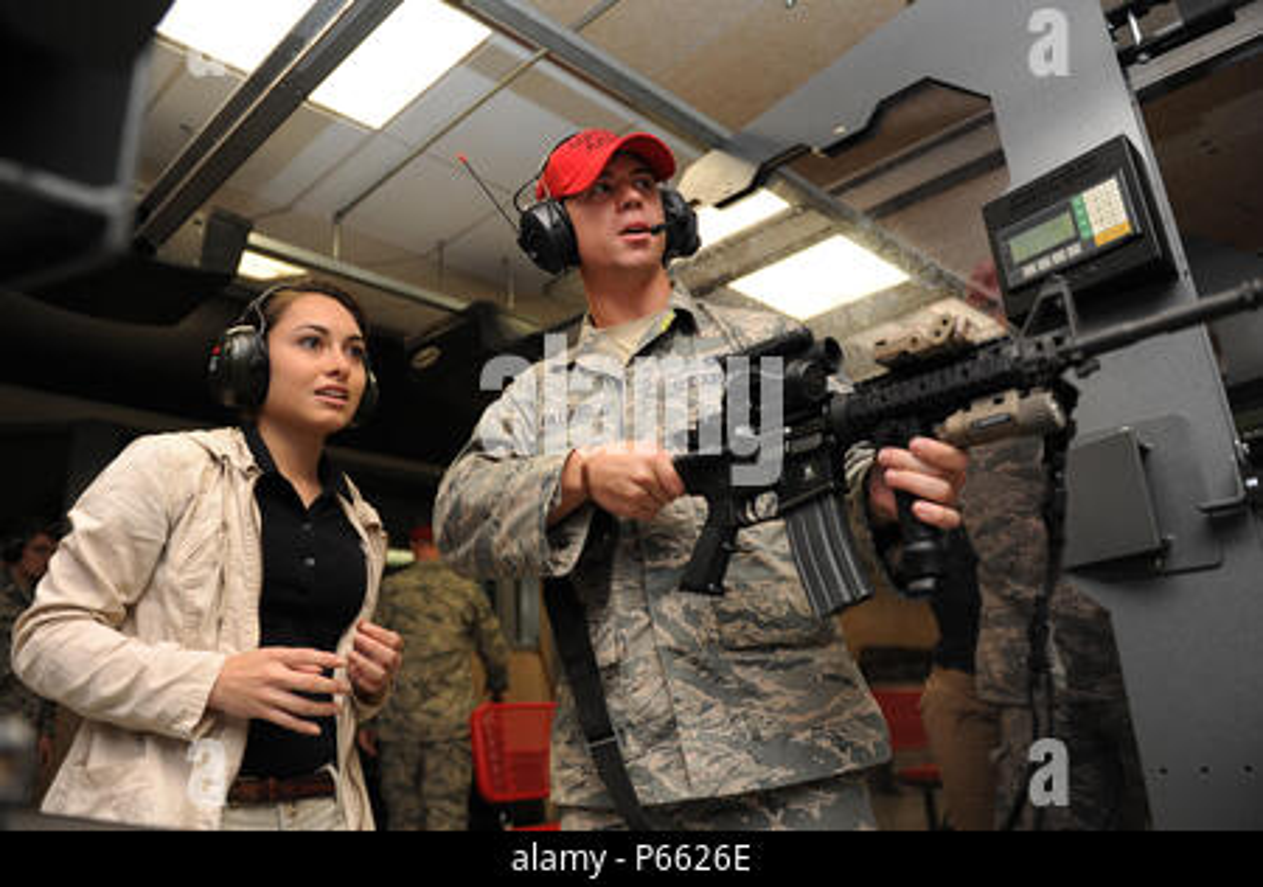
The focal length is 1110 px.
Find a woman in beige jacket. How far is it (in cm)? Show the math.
Pixel: (211, 593)
Endpoints: (161, 823), (307, 284)
Size in the image = sqrt((307 - 161)**2 + (823 - 284)**2) = 558 px
Real size ~ 72.4 cm
Distance from the camera = focal length * real size / size in the image = 1110 * 72.4 / 558 = 144.0 cm
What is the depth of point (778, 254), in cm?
228.4
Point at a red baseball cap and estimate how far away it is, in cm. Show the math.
Pixel: (596, 158)
Endpoints: (540, 178), (666, 147)
Size in the image = sqrt((666 - 540)**2 + (178 - 147)**2) = 130 px
Real size ~ 20.0 cm
Distance from the camera = focal length * real size / size in the image = 1110 * 20.0 / 130 = 170.8 cm
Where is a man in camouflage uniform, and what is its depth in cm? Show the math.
Pixel: (635, 537)
Endpoints: (551, 155), (759, 823)
Size in the image = sqrt((759 - 551)**2 + (823 - 155)**2) = 700 px
Real size ~ 92.5 cm
Distance from the camera = focal length * real size / size in the image = 1110 * 92.5 / 700 = 146.7 cm
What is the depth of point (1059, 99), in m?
1.553
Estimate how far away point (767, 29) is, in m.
2.037
